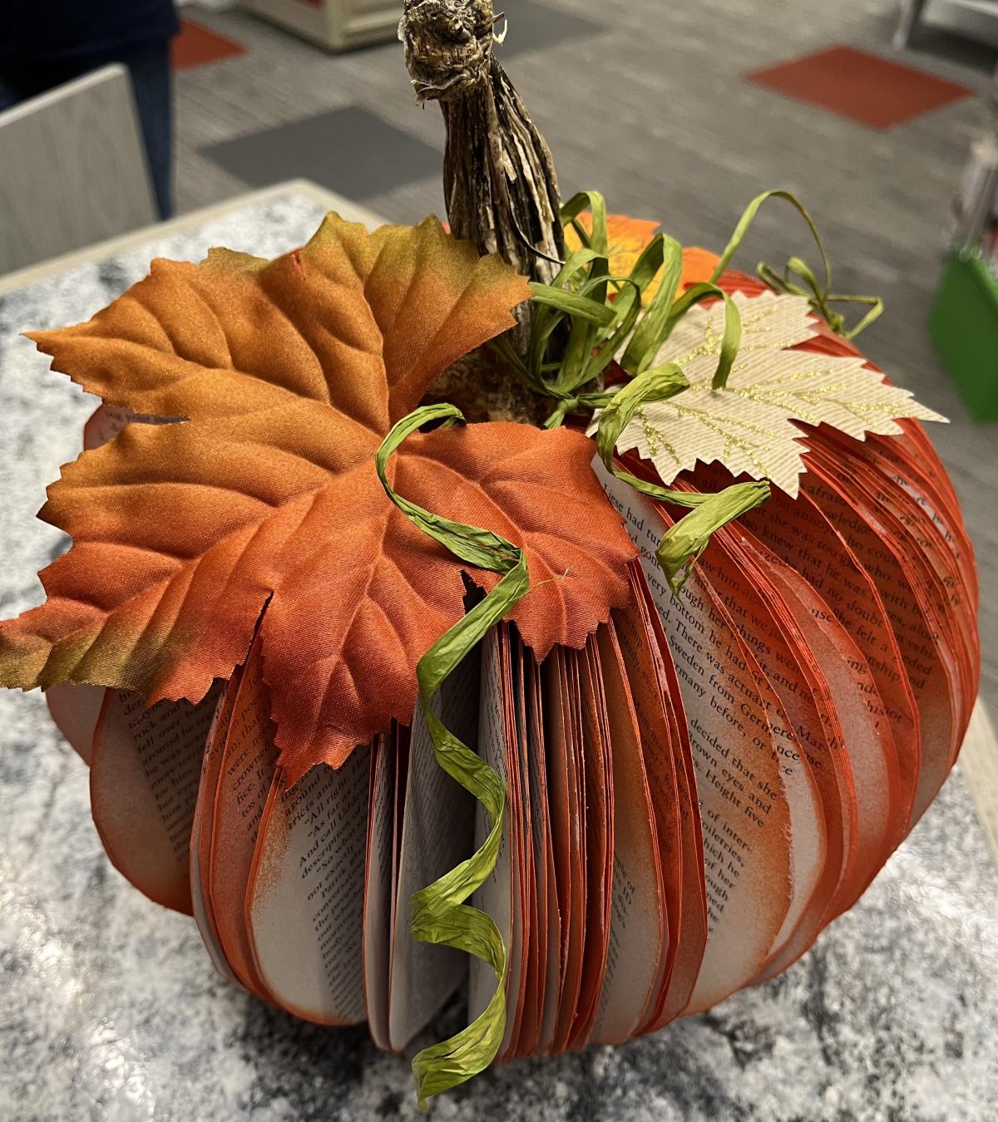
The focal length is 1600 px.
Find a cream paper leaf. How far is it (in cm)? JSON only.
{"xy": [760, 395], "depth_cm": 36.5}
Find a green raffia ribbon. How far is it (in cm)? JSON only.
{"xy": [471, 770], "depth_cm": 32.5}
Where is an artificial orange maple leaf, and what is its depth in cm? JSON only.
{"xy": [634, 246], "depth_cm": 40.8}
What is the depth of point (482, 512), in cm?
33.7
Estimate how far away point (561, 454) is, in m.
0.343
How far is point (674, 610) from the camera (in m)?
0.348
